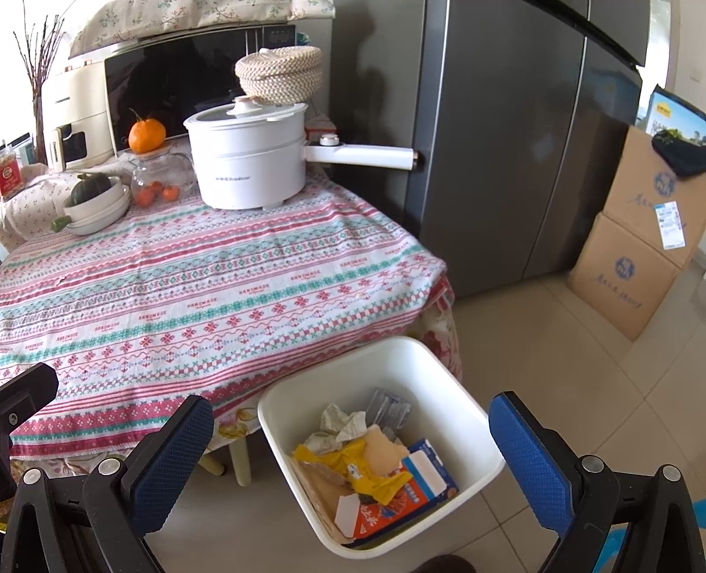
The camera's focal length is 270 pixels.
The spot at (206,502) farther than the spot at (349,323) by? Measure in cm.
around 7.4 centimetres
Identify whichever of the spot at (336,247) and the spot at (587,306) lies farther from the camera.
the spot at (587,306)
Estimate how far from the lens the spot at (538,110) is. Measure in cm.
around 51.6 centimetres
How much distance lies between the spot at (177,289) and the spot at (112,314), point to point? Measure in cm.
around 10.1 centimetres
